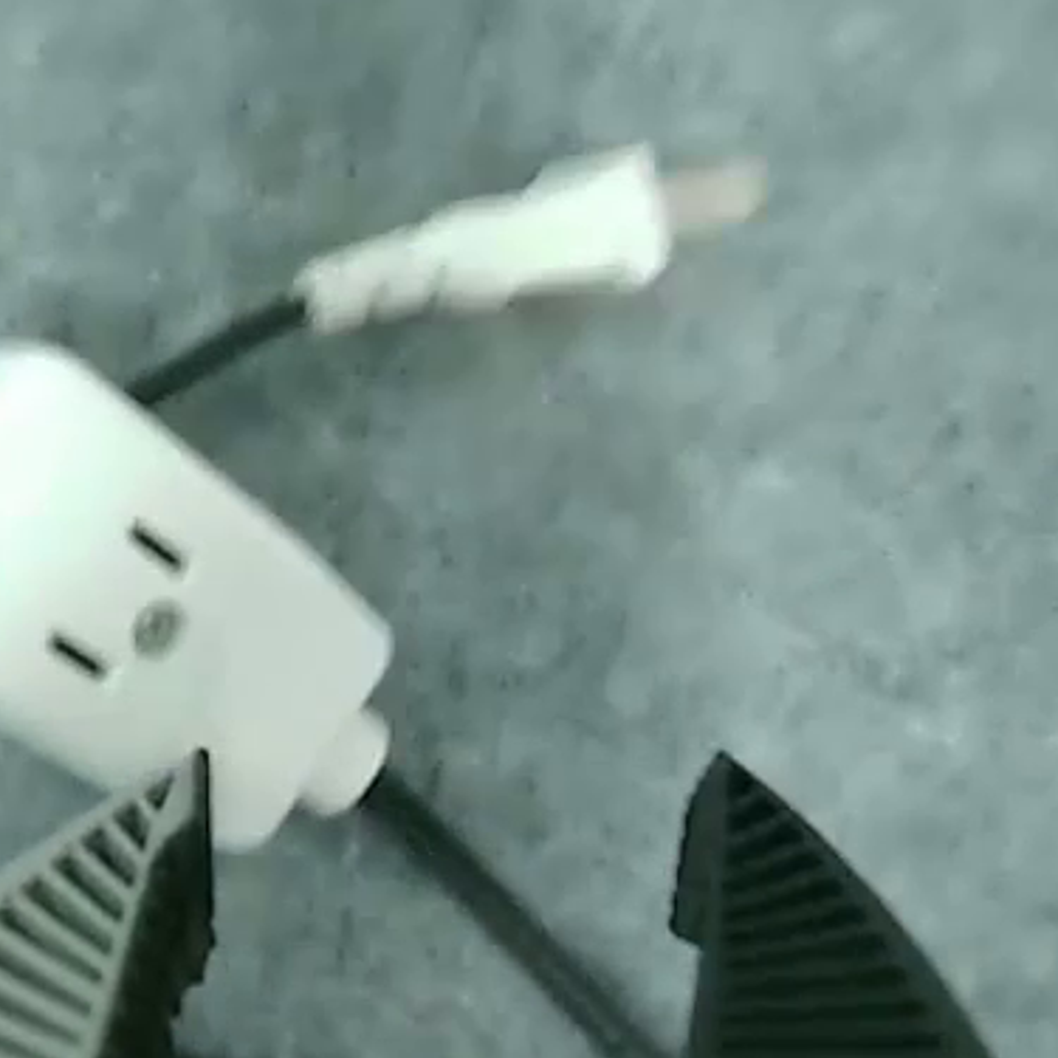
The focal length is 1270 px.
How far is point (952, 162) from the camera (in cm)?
19.3
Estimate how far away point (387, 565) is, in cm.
15.6
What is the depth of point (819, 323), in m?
0.18
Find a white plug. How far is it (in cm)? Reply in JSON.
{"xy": [43, 557], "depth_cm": 11.4}
